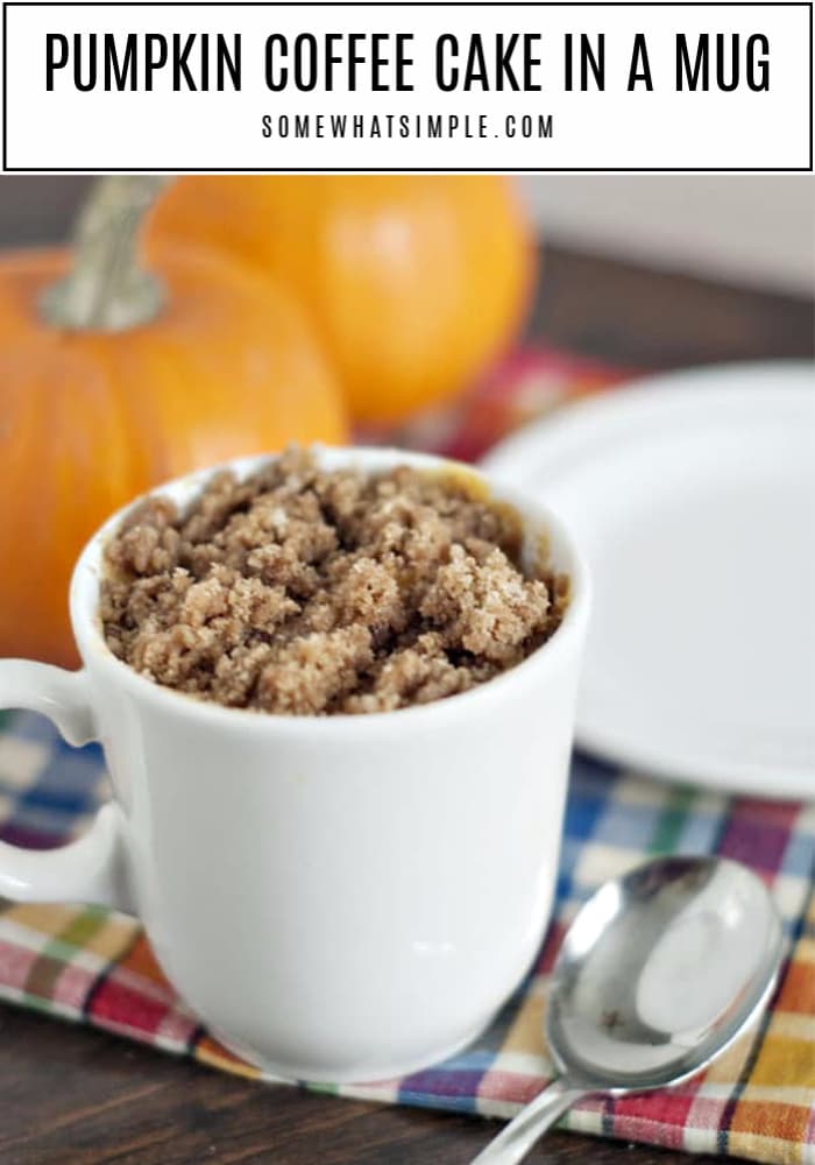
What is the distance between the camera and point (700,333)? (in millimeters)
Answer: approximately 638 mm
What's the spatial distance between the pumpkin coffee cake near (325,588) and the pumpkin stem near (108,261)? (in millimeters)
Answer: approximately 115 mm
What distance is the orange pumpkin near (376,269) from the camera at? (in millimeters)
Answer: approximately 557 mm
